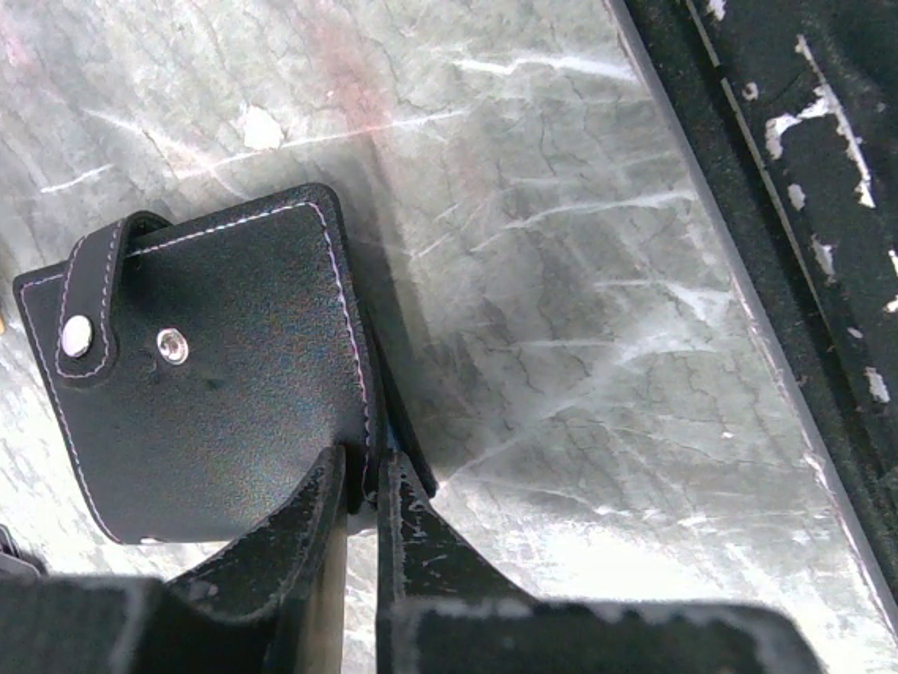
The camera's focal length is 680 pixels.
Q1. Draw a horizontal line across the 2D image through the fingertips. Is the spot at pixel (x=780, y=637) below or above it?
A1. In the 2D image, the spot at pixel (x=780, y=637) is below the fingertips.

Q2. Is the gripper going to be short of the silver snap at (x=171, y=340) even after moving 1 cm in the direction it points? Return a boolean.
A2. True

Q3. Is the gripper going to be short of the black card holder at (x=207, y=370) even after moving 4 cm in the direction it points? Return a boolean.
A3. False

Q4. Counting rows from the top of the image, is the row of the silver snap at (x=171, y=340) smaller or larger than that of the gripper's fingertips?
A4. The row number is smaller for the silver snap at (x=171, y=340).

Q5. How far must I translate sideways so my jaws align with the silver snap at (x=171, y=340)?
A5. Approximately 5 cm to the left.

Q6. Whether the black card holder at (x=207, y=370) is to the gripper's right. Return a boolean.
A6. False

